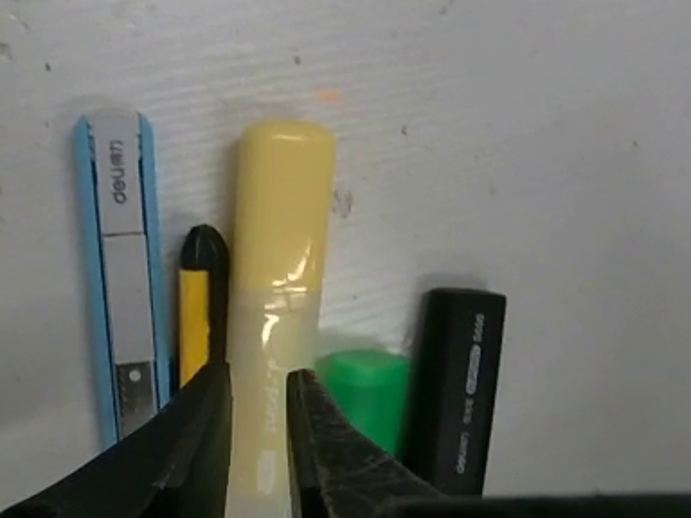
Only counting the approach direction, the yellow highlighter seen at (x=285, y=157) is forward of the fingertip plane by 52 mm.
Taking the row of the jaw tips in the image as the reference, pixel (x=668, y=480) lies below it.
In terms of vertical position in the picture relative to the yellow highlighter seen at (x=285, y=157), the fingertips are further down.
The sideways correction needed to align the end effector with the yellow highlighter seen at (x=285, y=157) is 6 mm to the right.
